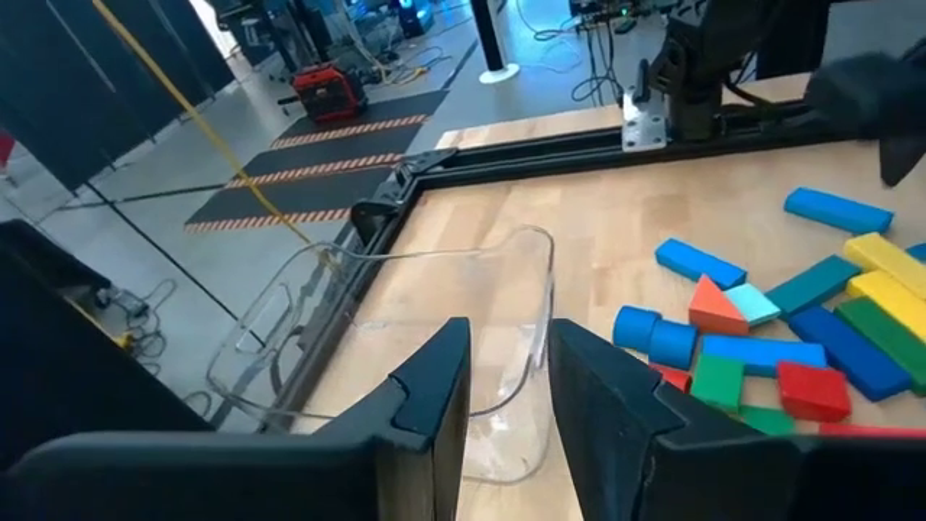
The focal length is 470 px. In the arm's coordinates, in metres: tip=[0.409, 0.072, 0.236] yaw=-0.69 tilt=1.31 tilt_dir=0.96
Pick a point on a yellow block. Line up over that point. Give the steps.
Yellow block: at (873, 252)
Where the gripper would land: below the picture
Error right in the picture ~ 0.255 m
Error up in the picture ~ 0.220 m
Picture right, in the arm's axes = (cos(yaw), sin(yaw)) = (cos(-0.69), sin(-0.69)) = (0.771, -0.637)
Picture up, in the arm's axes = (-sin(yaw), cos(yaw)) = (0.637, 0.771)
Move = error right * picture right + error up * picture up = 0.255 * (0.771, -0.637) + 0.220 * (0.637, 0.771) = (0.337, 0.007) m
New position = tip + move = (0.409, 0.072) + (0.337, 0.007) = (0.746, 0.079) m
Distance to move = sqrt(0.337**2 + 0.007**2) = 0.337 m
Lined up before moving (within 0.02 m)? 0.337 >= 0.02, so no
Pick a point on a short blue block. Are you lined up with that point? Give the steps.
Short blue block: at (692, 262)
Where the gripper would land: below the picture
Error right in the picture ~ 0.132 m
Error up in the picture ~ 0.254 m
Picture right, in the arm's axes = (cos(yaw), sin(yaw)) = (cos(-0.69), sin(-0.69)) = (0.771, -0.637)
Picture up, in the arm's axes = (-sin(yaw), cos(yaw)) = (0.637, 0.771)
Move = error right * picture right + error up * picture up = 0.132 * (0.771, -0.637) + 0.254 * (0.637, 0.771) = (0.264, 0.112) m
New position = tip + move = (0.409, 0.072) + (0.264, 0.112) = (0.673, 0.184) m
Distance to move = sqrt(0.264**2 + 0.112**2) = 0.287 m
Lined up (within 0.02 m)? 0.287 >= 0.02, so no
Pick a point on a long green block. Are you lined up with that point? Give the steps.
Long green block: at (860, 311)
Where the gripper would land: below the picture
Error right in the picture ~ 0.216 m
Error up in the picture ~ 0.169 m
Picture right, in the arm's axes = (cos(yaw), sin(yaw)) = (cos(-0.69), sin(-0.69)) = (0.771, -0.637)
Picture up, in the arm's axes = (-sin(yaw), cos(yaw)) = (0.637, 0.771)
Move = error right * picture right + error up * picture up = 0.216 * (0.771, -0.637) + 0.169 * (0.637, 0.771) = (0.274, -0.007) m
New position = tip + move = (0.409, 0.072) + (0.274, -0.007) = (0.683, 0.065) m
Distance to move = sqrt(0.274**2 + (-0.007)**2) = 0.274 m
Lined up (within 0.02 m)? 0.274 >= 0.02, so no
